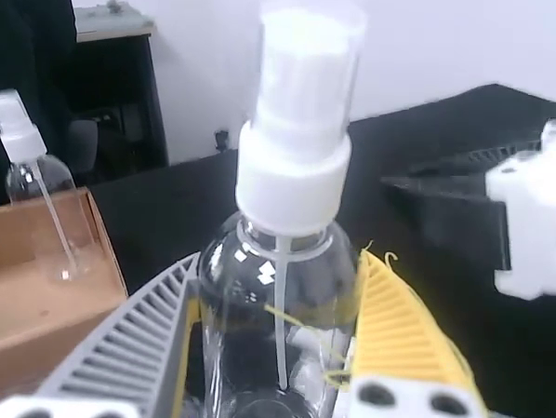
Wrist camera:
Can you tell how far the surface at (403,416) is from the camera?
2.9 inches, roughly.
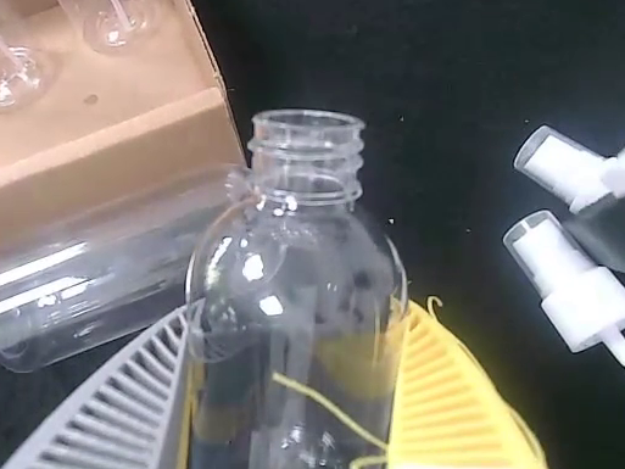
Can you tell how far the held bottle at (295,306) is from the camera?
3.7 inches, roughly.
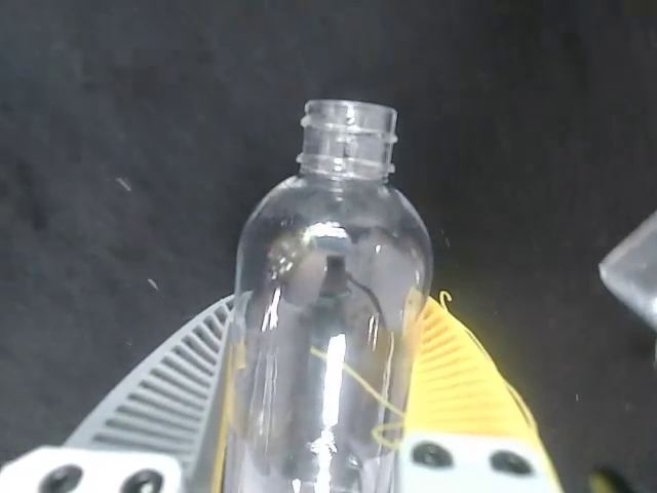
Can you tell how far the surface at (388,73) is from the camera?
3.9 inches, roughly.
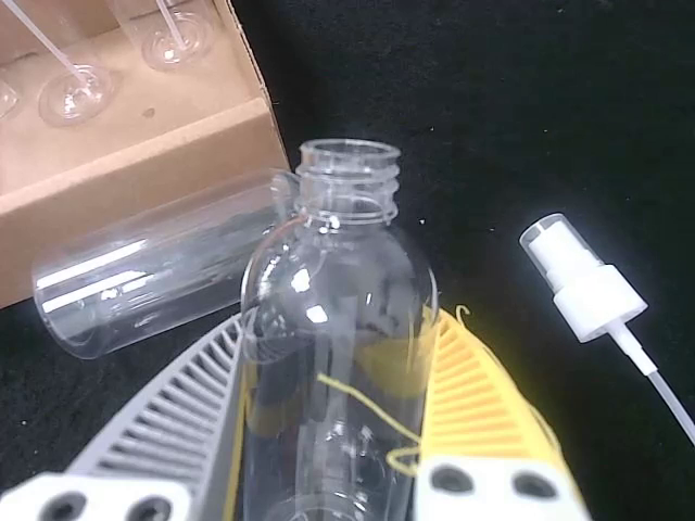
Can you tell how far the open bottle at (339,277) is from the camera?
3.8 inches, roughly.
